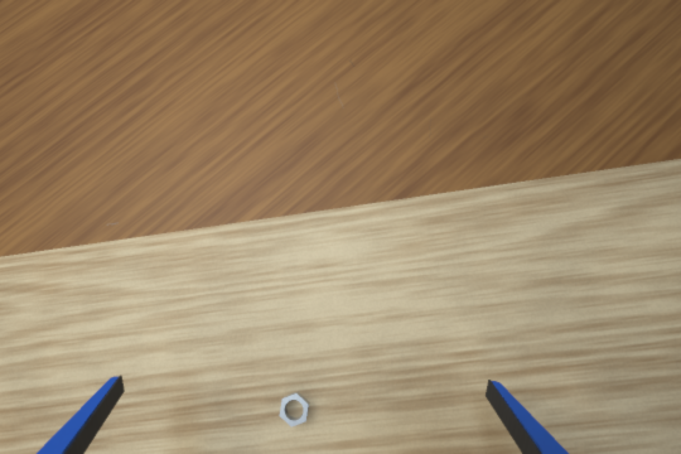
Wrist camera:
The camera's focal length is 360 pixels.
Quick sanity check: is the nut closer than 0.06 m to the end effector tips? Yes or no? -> yes
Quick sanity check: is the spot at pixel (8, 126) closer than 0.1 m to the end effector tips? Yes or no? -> no
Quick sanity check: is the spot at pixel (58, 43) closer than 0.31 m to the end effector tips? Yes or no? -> yes
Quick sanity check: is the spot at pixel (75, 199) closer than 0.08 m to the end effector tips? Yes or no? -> no
